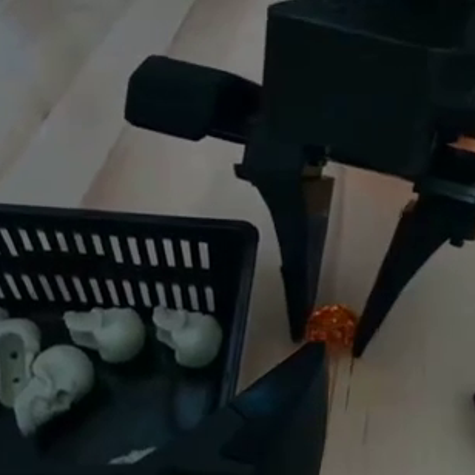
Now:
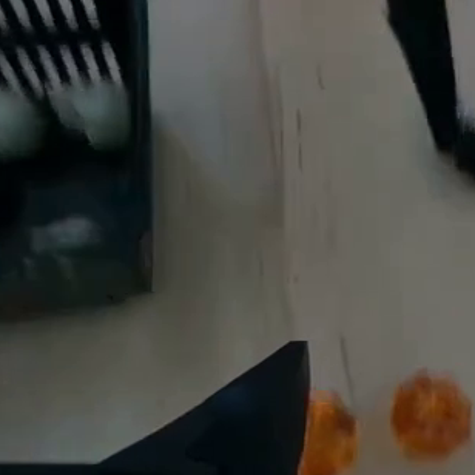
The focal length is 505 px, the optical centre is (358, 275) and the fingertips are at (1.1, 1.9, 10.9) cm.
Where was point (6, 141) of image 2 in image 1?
[113, 351]
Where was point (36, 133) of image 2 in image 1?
[137, 344]
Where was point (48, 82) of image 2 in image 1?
[157, 305]
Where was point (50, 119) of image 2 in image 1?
[149, 332]
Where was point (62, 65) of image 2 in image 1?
[171, 296]
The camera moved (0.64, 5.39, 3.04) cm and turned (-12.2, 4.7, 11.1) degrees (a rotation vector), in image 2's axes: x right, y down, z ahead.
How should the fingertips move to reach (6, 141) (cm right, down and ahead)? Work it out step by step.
Match in image 1: (113, 351)
Lens distortion: small
Without the rotation = (113, 351) rotated by (12.2, -4.7, -11.1) degrees = (75, 295)
Shift in y = 295 - 141 = 154 px
Pixels from centre = 295 - 275 = 20 px
Depth = (focal length * move down - pixels from centre * move ahead) / shift = (505 * 5.39 - 20 * 3.04) / 154 = (2721.95 - 60.8) / 154 = 2661.15 / 154 = 17.3 cm
Right of the camera: about -12.2 cm
Down from the camera: about -4.7 cm
Offset = (right, down, depth) - fingertips = (-12.2, -4.7, 17.3) - (1.1, 1.9, 10.9) = (-13.3, -6.6, 6.4) cm
Is that point where the fingertips would close? no
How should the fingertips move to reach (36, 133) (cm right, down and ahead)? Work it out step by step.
Match in image 1: (137, 344)
Lens distortion: small
Without the rotation = (137, 344) rotated by (12.2, -4.7, -11.1) degrees = (97, 283)
Shift in y = 283 - 133 = 150 px
Pixels from centre = 283 - 275 = 8 px
Depth = (focal length * move down - pixels from centre * move ahead) / shift = (505 * 5.39 - 8 * 3.04) / 150 = (2721.95 - 24.32) / 150 = 2697.63 / 150 = 18.0 cm
Right of the camera = (x - centre x) * depth / focal length = (36 - 358) * 18.0 / 505 = -11.5 cm
Down from the camera = (y - centre y) * depth / focal length = (133 - 275) * 18.0 / 505 = -5.1 cm
Offset = (right, down, depth) - fingertips = (-11.5, -5.1, 18.0) - (1.1, 1.9, 10.9) = (-12.6, -7.0, 7.1) cm
Is that point where the fingertips would close? no
